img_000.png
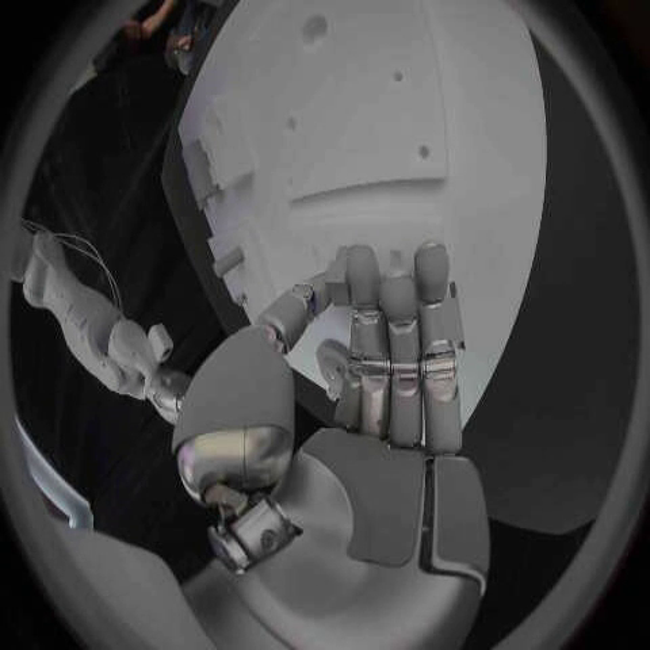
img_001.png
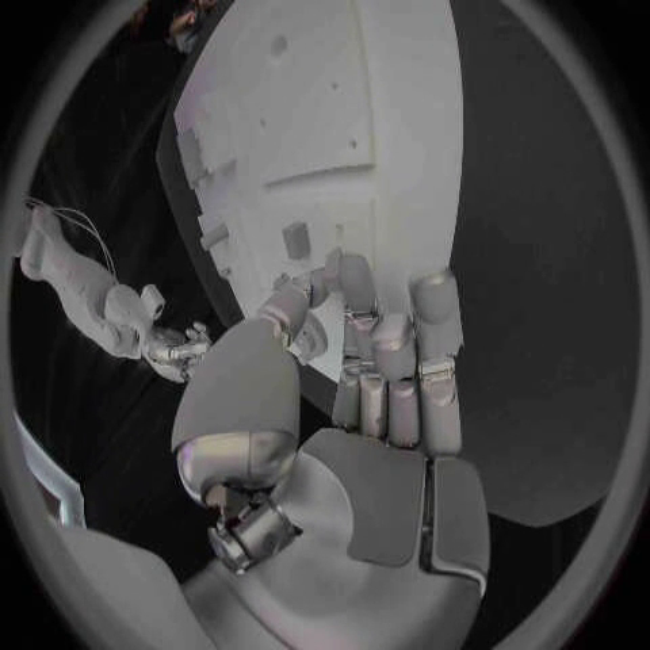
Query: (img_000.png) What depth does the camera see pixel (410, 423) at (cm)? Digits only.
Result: 8.3
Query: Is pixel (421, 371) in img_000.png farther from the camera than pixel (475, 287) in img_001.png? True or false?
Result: False
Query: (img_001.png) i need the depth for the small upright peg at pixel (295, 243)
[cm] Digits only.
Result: 13.8
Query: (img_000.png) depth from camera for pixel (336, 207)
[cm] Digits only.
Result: 11.7
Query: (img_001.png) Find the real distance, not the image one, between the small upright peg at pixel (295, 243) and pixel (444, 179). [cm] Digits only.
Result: 10.9
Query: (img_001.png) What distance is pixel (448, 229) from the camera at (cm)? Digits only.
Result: 9.2
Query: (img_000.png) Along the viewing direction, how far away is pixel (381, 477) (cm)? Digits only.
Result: 6.3
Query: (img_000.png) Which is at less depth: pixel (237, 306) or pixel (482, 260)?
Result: pixel (482, 260)
